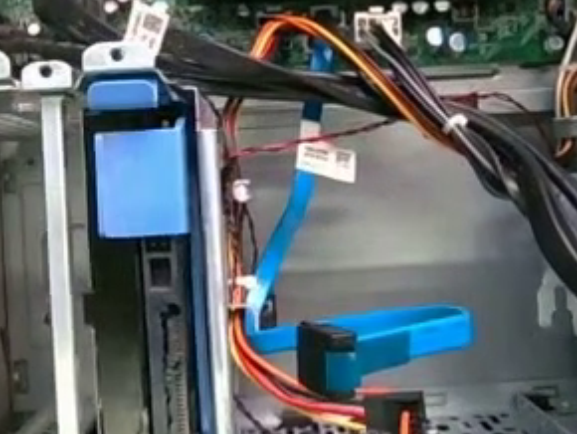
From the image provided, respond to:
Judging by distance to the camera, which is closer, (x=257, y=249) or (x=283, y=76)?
(x=283, y=76)

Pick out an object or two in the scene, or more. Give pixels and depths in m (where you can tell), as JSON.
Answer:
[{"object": "blue data cable", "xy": [361, 331]}, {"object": "disk", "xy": [142, 327], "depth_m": 0.198}]

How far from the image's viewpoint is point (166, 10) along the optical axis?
325 mm

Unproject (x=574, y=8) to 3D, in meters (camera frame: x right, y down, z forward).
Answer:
(0.122, -0.089, 0.337)

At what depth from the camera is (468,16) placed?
327mm

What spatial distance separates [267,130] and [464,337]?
6.60 inches

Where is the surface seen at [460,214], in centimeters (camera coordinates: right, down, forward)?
(7.6, -0.2, 35.4)

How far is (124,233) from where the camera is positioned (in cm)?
19.2

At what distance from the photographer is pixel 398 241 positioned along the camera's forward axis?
35.4cm

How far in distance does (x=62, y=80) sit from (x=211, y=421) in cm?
9.4

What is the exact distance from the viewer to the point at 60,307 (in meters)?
0.20

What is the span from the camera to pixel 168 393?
0.20 meters

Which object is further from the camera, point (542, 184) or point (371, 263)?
point (371, 263)

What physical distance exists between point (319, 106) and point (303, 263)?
85 mm

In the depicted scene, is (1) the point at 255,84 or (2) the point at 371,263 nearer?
(1) the point at 255,84

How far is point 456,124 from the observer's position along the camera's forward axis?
0.28 metres

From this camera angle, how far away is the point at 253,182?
33.9 centimetres

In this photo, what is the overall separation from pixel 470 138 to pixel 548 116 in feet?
0.28
